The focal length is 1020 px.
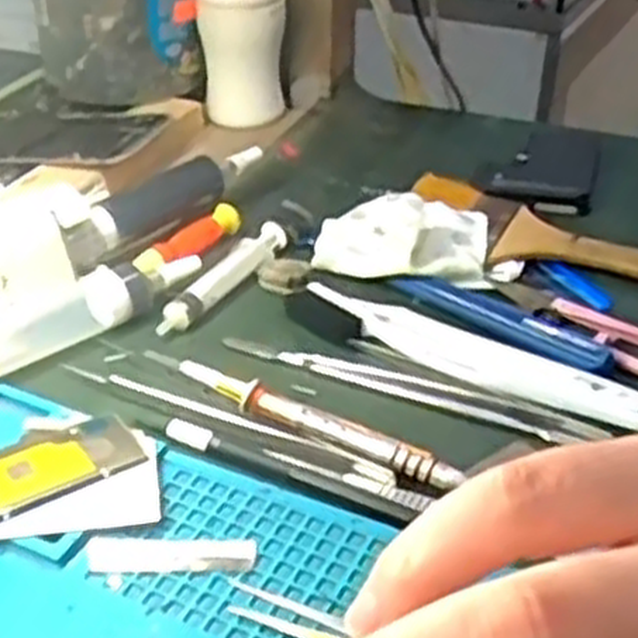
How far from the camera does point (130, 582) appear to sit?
13.20 inches

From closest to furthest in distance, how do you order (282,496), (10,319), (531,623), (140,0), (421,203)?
(531,623) < (282,496) < (10,319) < (421,203) < (140,0)

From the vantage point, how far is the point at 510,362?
43.1cm

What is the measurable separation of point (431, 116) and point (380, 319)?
0.782ft

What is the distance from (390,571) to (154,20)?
1.656 feet

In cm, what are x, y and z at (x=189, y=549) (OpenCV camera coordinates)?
(-4.5, 8.1, 34.8)

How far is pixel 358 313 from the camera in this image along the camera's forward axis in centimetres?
46.1

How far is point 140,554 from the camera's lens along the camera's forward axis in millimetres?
345

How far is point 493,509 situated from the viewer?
6.79 inches

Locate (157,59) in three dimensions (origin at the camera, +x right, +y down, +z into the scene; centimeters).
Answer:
(-10.0, -16.0, 63.2)

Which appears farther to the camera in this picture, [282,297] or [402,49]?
[402,49]

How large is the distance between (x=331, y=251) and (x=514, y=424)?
0.485 feet

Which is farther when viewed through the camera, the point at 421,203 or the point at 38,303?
the point at 421,203

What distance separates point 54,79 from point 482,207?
0.30m

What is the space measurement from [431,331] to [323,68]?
0.27 m

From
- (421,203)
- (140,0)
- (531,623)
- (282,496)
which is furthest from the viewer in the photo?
(140,0)

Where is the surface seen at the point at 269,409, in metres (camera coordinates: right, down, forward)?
(-0.019, 0.035, 0.394)

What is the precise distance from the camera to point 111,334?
453 millimetres

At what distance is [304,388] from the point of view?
1.410ft

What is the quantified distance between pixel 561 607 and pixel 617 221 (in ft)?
1.34

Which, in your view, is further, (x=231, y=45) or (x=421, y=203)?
(x=231, y=45)

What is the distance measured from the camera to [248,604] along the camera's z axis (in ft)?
1.07

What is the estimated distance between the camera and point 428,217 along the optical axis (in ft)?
1.67
